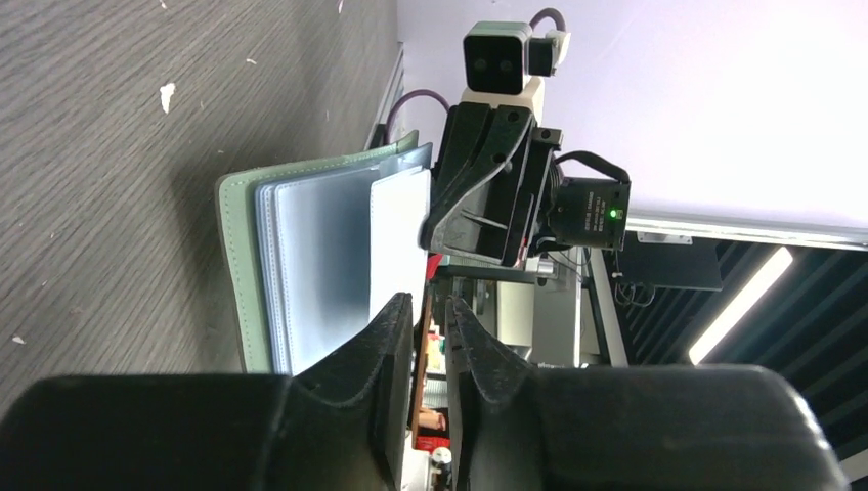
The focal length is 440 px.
What's the sideways correction so the jaws line up with the white card at pixel [399, 243]?
Estimate: 0.5 inches left.

Determine the axial distance between the fingertips and the white card at pixel [399, 243].
About 1.8 inches.

